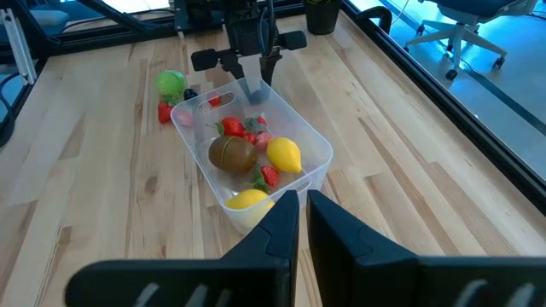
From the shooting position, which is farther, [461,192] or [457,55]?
[457,55]

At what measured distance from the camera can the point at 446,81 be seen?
1866 mm

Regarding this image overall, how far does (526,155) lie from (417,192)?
1.53 m

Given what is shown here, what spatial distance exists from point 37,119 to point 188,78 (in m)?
0.28

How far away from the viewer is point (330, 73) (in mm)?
547

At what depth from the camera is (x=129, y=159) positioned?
1.399 feet

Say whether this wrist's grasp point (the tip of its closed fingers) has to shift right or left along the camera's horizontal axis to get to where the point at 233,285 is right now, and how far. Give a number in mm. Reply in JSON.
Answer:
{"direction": "left", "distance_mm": 16}

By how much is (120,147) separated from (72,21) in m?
0.53

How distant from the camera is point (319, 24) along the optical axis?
24.82 inches

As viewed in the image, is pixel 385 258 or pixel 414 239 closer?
pixel 385 258

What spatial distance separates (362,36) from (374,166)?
0.38m

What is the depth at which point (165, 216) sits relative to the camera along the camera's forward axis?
361 mm

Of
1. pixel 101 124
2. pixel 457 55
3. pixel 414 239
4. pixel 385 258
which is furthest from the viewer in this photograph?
pixel 457 55

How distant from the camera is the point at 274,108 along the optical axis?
40.8 cm

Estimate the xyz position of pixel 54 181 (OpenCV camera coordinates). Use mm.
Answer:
(-331, 41, 406)

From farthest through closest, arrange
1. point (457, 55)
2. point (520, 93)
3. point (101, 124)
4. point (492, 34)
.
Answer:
point (492, 34)
point (457, 55)
point (520, 93)
point (101, 124)

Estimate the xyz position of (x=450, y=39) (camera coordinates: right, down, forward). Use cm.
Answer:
(126.1, -83.1, 201.6)

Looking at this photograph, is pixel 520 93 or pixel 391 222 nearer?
pixel 391 222

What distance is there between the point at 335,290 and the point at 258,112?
1.285 feet

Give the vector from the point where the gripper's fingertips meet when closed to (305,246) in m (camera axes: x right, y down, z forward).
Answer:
(0.022, 0.092, 0.222)

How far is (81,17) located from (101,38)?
0.16 metres

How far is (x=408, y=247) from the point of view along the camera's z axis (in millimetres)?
321

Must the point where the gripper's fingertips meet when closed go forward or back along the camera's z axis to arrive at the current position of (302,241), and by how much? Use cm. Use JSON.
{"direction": "forward", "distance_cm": 22.6}

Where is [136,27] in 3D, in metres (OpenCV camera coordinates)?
(-0.334, -0.296, 0.650)

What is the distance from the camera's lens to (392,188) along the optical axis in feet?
1.22

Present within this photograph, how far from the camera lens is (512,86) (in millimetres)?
1804

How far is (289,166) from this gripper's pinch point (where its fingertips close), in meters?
0.22
